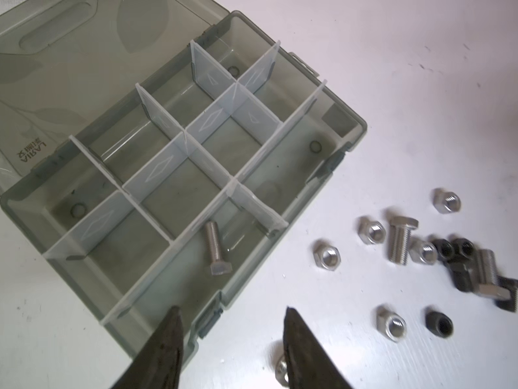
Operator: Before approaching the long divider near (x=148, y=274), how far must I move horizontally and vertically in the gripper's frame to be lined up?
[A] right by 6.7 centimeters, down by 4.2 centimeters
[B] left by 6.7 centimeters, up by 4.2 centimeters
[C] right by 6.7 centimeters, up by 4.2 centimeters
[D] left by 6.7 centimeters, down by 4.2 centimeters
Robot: D
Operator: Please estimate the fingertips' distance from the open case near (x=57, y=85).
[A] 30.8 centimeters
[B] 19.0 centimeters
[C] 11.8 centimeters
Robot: A
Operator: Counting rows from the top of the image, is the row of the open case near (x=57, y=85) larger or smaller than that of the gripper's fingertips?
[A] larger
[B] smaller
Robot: B
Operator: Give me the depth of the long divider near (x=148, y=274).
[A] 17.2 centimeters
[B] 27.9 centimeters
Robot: A
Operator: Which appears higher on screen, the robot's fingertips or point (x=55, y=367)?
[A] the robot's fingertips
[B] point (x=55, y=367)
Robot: A
